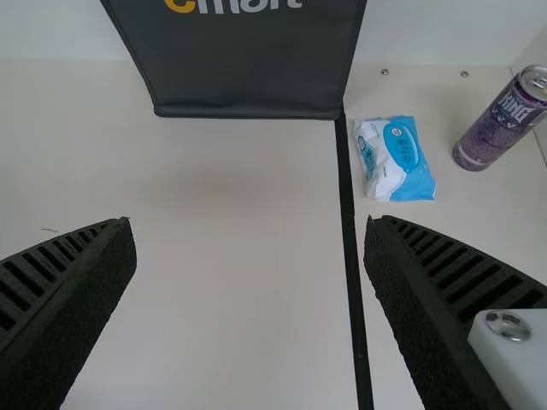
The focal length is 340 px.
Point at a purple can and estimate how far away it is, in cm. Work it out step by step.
Pixel: (503, 122)
Opposite edges: (490, 105), (524, 135)
Span in pixels = sqrt((524 - 490)^2 + (135 - 105)^2) = 45 px
Physical span ≈ 5.6 cm
Depth = focal length * physical span / span in pixels = 340 * 5.6 / 45 = 42.3 cm
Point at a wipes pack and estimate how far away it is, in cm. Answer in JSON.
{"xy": [397, 159], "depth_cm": 44.5}
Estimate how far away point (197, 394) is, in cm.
37.4
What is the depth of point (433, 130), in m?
0.536
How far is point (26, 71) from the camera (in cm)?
57.9
